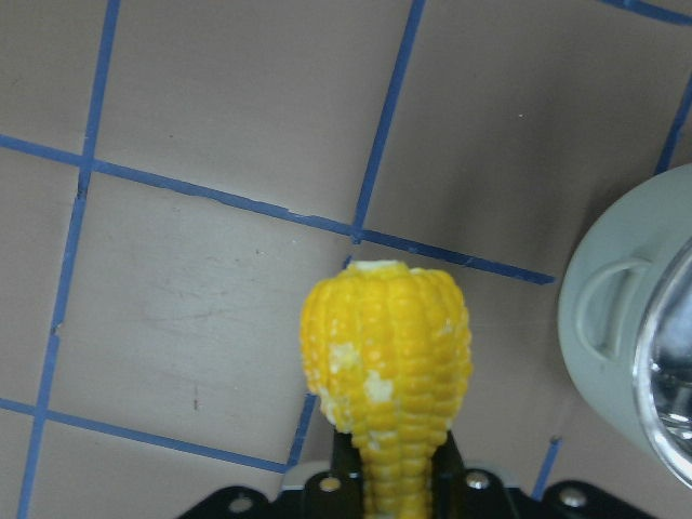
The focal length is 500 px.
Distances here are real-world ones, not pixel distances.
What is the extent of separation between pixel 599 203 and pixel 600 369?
0.494 feet

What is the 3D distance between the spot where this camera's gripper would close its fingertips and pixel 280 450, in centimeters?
34.7

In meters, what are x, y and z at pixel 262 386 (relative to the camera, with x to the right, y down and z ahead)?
(-0.080, 0.116, 0.464)

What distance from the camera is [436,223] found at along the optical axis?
1.441 ft

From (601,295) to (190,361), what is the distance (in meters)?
0.346

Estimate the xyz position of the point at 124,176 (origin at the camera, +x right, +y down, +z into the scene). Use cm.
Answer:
(-19.2, -7.3, 42.9)

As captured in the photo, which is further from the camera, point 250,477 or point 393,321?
point 250,477

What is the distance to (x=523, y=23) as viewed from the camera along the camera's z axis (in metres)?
0.411

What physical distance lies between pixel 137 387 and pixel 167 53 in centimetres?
29.6

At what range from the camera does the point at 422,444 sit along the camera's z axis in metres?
0.131

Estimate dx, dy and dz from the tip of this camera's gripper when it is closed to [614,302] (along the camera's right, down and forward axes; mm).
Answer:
(168, -30, 180)

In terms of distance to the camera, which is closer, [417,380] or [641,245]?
[417,380]

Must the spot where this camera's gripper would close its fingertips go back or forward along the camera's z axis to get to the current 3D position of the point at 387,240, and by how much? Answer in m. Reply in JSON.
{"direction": "forward", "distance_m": 0.281}

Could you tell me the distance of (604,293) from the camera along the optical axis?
348mm

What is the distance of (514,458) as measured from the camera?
18.94 inches

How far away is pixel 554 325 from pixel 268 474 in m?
0.302

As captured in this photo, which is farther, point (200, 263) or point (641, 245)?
point (200, 263)

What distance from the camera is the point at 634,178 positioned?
435 millimetres

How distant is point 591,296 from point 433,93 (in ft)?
0.673

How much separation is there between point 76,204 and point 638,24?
497 millimetres

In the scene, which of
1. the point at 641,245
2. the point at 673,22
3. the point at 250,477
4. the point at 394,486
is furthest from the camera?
the point at 250,477

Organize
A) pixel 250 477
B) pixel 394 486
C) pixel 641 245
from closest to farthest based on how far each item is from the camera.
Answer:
pixel 394 486 → pixel 641 245 → pixel 250 477

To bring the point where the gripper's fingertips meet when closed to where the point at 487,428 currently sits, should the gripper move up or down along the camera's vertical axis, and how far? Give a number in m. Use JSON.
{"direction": "down", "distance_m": 0.101}

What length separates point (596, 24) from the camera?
411 mm

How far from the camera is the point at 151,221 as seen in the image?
1.430 ft

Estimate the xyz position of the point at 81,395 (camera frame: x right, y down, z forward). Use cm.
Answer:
(-24.7, 12.4, 46.4)

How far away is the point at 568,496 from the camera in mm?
105
